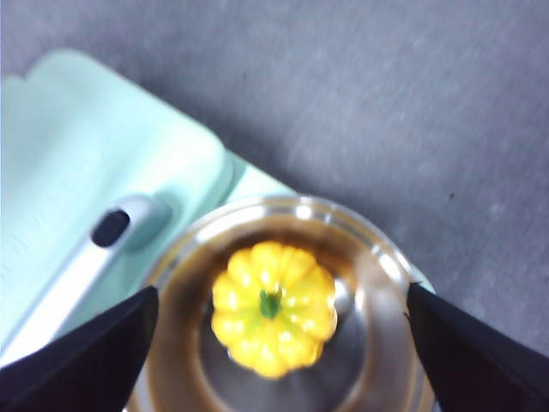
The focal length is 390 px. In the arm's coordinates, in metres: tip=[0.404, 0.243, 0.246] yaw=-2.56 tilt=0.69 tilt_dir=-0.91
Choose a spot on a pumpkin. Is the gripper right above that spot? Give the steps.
Pumpkin: pixel (272, 308)
Spot straight below the gripper: (294, 312)
Gap right in the picture ≈ -0.013 m
Gap up in the picture ≈ 0.002 m
Picture right, in the arm's axes = (cos(yaw), sin(yaw)) = (cos(-2.56), sin(-2.56)) = (-0.836, -0.549)
Picture up, in the arm's axes = (-sin(yaw), cos(yaw)) = (0.549, -0.836)
Move = gap right · picture right + gap up · picture up = -0.013 · (-0.836, -0.549) + 0.002 · (0.549, -0.836) = (0.012, 0.005) m
Goal = tip + move = (0.404, 0.243) + (0.012, 0.005) = (0.416, 0.248) m
Distance to move = √(0.012² + 0.005²) = 0.013 m
Lined up (within 0.02 m)? 0.013 < 0.02, so yes
